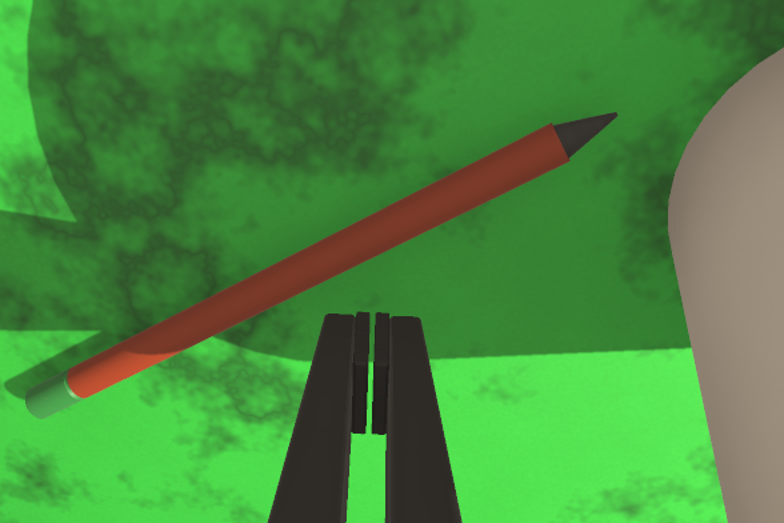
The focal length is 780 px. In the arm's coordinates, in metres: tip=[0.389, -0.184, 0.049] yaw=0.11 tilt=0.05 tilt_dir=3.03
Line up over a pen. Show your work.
Pen: at (322, 260)
Where the gripper would land: (376, 304)
Offset right in the picture ~ -0.010 m
Offset up in the picture ~ 0.013 m
Picture right, in the arm's axes = (cos(yaw), sin(yaw)) = (cos(0.11), sin(0.11)) = (0.994, 0.110)
Picture up, in the arm's axes = (-sin(yaw), cos(yaw)) = (-0.110, 0.994)
Move = offset right * picture right + offset up * picture up = -0.010 * (0.994, 0.110) + 0.013 * (-0.110, 0.994) = (-0.011, 0.012) m
Target = tip + move = (0.389, -0.184) + (-0.011, 0.012) = (0.378, -0.172) m
Length of the move = sqrt((-0.011)**2 + 0.012**2) = 0.016 m
Lined up to begin with (within 0.02 m)? 0.016 < 0.02, so yes
